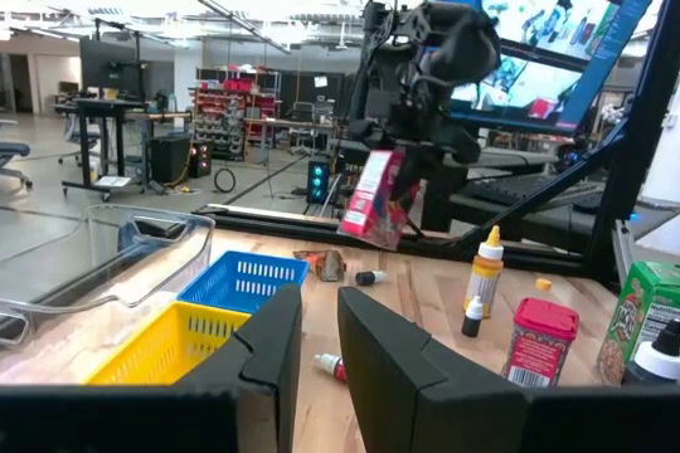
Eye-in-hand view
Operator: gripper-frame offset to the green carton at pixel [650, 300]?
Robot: right by 12.9 in / down by 5.2 in / forward by 9.2 in
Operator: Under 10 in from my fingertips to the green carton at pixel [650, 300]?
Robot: no
